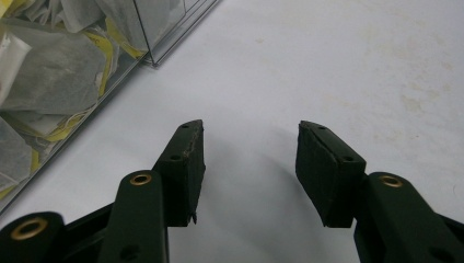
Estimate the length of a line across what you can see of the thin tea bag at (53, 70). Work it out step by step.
Actual span: about 3.5 cm
Endpoints: (50, 113), (57, 31)
Span in the image = sqrt((57 - 50)^2 + (113 - 31)^2) = 82 px
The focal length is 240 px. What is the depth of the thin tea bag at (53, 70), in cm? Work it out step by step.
Depth = focal length * actual span / span in the image = 240 * 3.5 / 82 = 10.2 cm
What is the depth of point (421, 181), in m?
0.113
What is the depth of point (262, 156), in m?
0.119
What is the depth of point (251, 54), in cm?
15.9
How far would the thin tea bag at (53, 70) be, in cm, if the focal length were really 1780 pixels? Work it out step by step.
Depth = focal length * actual span / span in the image = 1780 * 3.5 / 82 = 76.0 cm
